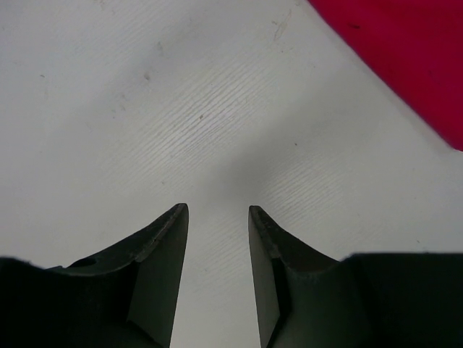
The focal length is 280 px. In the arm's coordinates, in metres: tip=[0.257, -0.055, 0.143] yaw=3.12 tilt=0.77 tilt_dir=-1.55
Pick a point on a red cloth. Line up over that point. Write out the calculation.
Red cloth: pixel (409, 40)
Where the gripper would land: (228, 181)
Offset right in the image: about 0.155 m
Offset up in the image: about 0.124 m
Image right, in the arm's axes = (cos(yaw), sin(yaw)) = (cos(3.12), sin(3.12)) = (-1.000, 0.022)
Image up, in the arm's axes = (-sin(yaw), cos(yaw)) = (-0.022, -1.000)
Move = offset right * image right + offset up * image up = 0.155 * (-1.000, 0.022) + 0.124 * (-0.022, -1.000) = (-0.158, -0.121) m
Goal = tip + move = (0.257, -0.055) + (-0.158, -0.121) = (0.099, -0.176) m
Distance to move = sqrt((-0.158)^2 + (-0.121)^2) = 0.199 m
Lined up before the move (within 0.02 m)? 0.199 >= 0.02, so no
